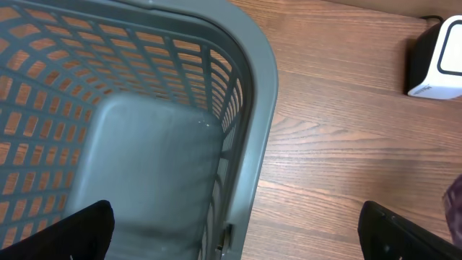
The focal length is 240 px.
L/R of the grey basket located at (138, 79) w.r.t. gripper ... left
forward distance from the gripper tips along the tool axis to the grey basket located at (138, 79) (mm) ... 258
